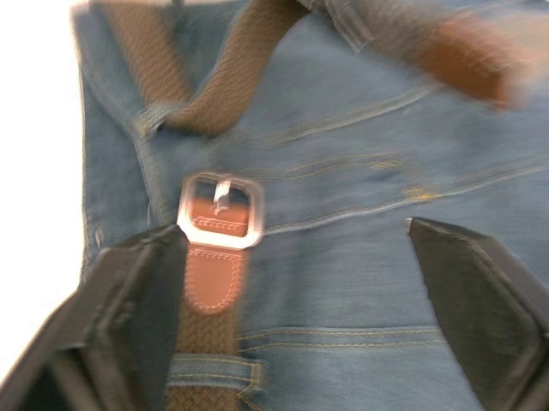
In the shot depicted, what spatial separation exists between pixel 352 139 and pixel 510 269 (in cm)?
15.7

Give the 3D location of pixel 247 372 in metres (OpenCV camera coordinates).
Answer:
(-0.011, 0.069, 0.134)

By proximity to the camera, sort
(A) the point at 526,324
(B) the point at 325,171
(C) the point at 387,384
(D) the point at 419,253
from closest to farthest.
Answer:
(A) the point at 526,324 < (D) the point at 419,253 < (C) the point at 387,384 < (B) the point at 325,171

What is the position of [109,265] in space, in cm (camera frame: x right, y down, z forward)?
(-3.4, 1.3, 6.8)

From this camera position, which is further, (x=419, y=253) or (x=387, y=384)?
(x=387, y=384)

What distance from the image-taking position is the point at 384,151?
0.703ft

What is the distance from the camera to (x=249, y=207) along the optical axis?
0.162 m

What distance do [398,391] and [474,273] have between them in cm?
11.1

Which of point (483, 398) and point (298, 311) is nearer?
point (483, 398)

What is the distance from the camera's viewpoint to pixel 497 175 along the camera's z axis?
0.706 ft

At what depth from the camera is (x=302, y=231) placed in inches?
6.99

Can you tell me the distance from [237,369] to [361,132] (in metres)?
0.158

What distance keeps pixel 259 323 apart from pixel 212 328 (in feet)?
0.082

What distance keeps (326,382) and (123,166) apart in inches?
5.59

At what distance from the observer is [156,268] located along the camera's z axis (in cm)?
7.1

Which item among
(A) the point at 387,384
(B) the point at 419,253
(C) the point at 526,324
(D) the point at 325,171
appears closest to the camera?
(C) the point at 526,324

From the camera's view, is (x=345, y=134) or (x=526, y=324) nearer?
(x=526, y=324)

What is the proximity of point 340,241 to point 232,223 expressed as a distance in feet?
0.199

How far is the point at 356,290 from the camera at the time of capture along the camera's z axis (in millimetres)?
169

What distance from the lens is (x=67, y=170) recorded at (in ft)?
0.606

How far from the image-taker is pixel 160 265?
0.243 ft

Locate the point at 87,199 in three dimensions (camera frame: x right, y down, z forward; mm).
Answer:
(-95, -1, 172)

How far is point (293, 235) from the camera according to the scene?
0.175 meters
